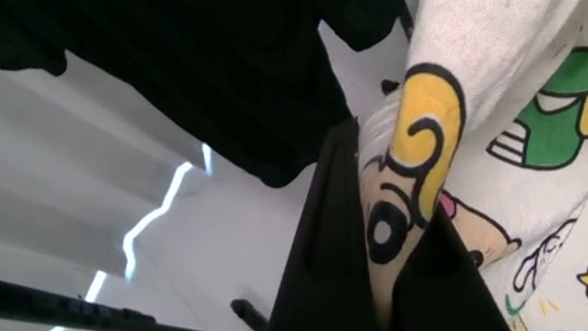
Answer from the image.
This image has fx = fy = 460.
**What depth would a depth sensor at the camera report for point (182, 266)? Tell me briefly.**
Maybe 137.6 centimetres.

**Point (263, 2) closer than 38 centimetres to the lens?**
No

**What's the spatial distance between point (45, 6) and point (54, 210)? Tell me briefly.**
Around 89.1 centimetres.

**Please report the distance between the lens and point (150, 239). Tell me briefly.**
147.5 centimetres.

